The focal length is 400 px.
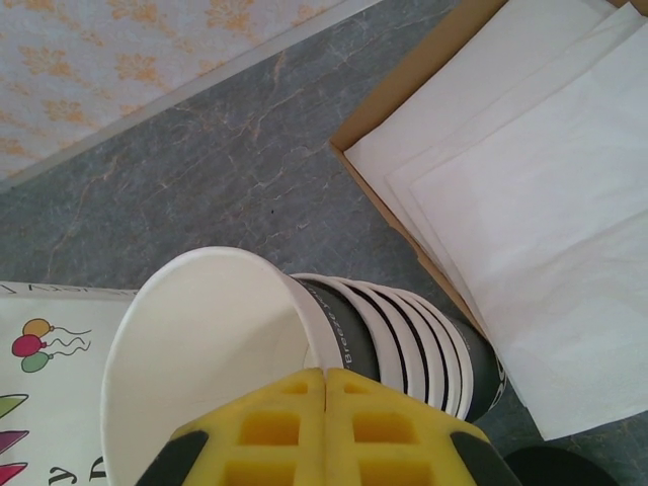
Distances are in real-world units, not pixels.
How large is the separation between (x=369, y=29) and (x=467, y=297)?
0.276 m

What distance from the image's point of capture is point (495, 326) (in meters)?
0.240

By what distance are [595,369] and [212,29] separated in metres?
0.469

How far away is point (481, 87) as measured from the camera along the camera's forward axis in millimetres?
303

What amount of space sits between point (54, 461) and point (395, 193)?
0.262m

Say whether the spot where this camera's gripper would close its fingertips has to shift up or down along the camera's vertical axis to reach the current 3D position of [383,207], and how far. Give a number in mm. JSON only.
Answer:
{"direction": "up", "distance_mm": 60}

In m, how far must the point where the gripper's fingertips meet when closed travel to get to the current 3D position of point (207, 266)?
0.061

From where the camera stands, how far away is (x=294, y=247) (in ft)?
1.240

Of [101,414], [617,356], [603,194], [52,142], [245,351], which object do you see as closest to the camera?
[101,414]

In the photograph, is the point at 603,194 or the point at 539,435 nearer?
the point at 603,194

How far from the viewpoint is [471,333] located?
0.237m

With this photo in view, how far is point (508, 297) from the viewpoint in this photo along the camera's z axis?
249 millimetres

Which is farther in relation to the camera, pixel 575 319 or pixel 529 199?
pixel 529 199

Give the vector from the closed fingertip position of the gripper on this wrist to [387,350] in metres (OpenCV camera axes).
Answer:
(0.020, 0.002, 0.040)

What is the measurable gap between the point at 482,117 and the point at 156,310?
26.6cm

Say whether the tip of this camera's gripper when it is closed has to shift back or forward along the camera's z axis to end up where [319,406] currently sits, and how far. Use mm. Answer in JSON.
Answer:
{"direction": "back", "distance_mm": 22}

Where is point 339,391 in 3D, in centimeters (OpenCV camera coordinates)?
(0.2, 3.0, 7.7)

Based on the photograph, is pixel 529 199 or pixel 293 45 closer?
pixel 529 199

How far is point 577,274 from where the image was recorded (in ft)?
0.743

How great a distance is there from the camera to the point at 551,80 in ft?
0.919

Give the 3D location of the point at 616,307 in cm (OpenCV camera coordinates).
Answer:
(15.0, 3.5, 20.4)

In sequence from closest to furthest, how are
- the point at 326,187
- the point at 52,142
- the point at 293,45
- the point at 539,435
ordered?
the point at 539,435 → the point at 326,187 → the point at 293,45 → the point at 52,142

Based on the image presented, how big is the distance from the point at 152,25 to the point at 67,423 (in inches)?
15.86

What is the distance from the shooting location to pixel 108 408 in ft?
0.425

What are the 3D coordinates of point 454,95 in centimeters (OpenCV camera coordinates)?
(10.0, -11.4, 31.1)

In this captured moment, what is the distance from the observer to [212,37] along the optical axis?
45.2 centimetres

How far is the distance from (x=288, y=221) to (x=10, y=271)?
1.597ft
